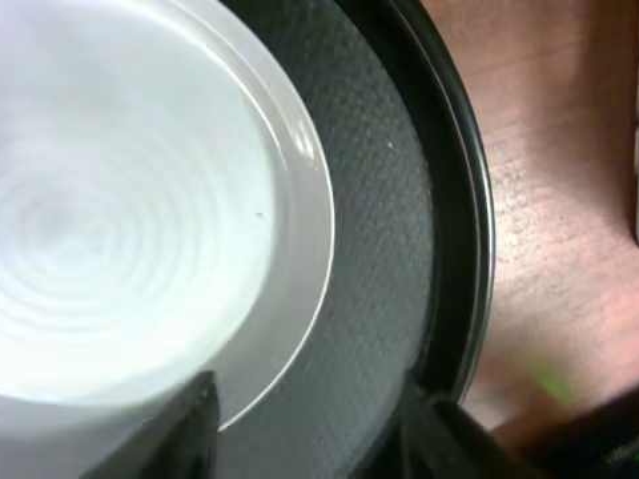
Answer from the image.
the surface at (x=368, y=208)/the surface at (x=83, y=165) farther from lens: the surface at (x=368, y=208)
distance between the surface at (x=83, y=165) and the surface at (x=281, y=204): 7 cm
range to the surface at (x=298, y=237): 19 cm
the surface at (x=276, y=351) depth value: 20 cm
